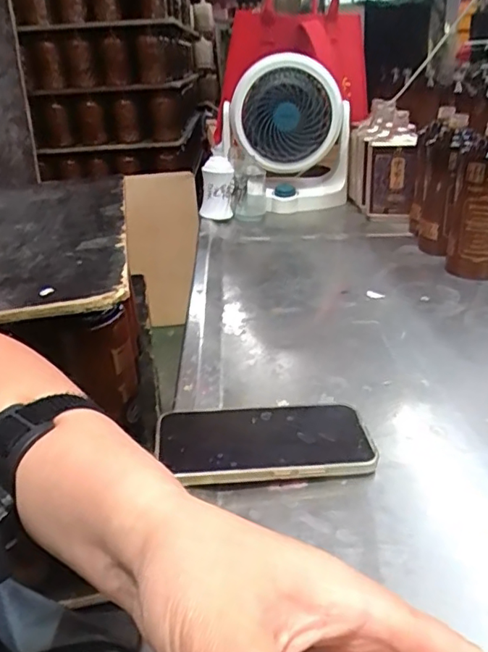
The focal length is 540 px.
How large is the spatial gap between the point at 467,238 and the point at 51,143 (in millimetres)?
1529

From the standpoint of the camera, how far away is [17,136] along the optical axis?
5.333 feet

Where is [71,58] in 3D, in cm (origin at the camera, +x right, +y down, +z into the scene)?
(-52.6, -81.5, 164.8)

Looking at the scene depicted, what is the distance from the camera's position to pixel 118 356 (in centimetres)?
57.9

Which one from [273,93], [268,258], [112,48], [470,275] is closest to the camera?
[470,275]

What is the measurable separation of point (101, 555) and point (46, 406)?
0.10 metres

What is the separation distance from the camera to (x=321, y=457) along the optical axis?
38.2 centimetres

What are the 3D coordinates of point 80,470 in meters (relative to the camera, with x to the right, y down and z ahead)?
(-0.075, 0.067, 0.252)

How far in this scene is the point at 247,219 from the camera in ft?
3.12

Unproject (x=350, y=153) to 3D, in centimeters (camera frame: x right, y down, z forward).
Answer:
(19.2, -31.2, 97.4)

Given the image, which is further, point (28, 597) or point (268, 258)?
point (268, 258)

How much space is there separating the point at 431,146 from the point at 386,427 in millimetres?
502

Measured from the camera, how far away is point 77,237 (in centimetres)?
66.5

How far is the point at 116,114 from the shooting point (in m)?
1.72

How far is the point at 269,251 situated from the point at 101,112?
1.17m

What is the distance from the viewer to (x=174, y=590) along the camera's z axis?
0.17 meters

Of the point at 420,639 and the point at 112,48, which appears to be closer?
the point at 420,639

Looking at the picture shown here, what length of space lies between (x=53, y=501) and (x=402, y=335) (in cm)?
42.3

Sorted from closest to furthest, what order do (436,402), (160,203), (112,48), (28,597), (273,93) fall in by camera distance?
(28,597)
(436,402)
(273,93)
(112,48)
(160,203)

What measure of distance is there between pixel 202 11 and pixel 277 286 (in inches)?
91.94

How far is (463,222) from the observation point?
69.2cm

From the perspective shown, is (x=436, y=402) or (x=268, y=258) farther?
(x=268, y=258)

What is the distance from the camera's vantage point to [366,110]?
1.08m
